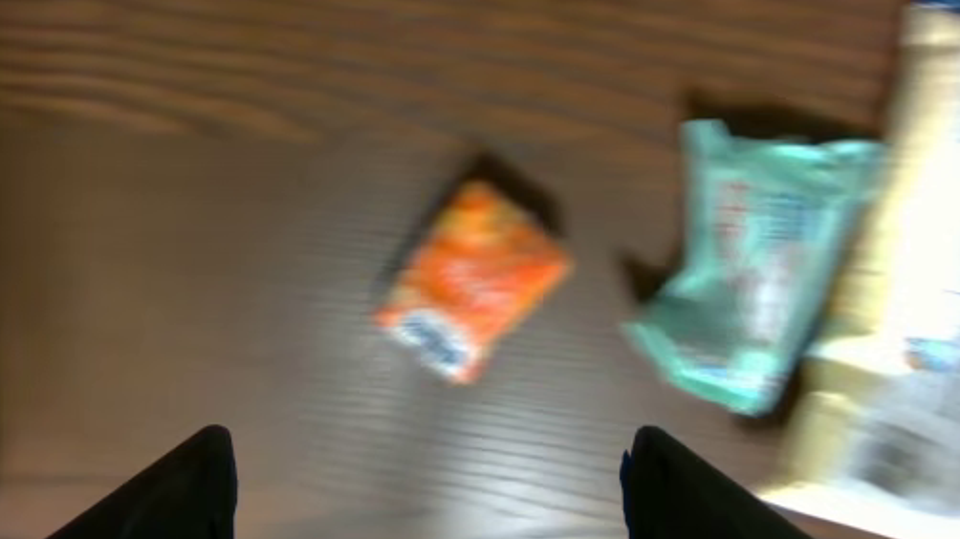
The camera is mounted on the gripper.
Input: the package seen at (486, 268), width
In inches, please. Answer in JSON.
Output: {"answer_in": 1.9}
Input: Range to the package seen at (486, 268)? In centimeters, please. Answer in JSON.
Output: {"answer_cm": 24.9}
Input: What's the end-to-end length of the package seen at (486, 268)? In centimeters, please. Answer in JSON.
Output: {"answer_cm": 7.2}
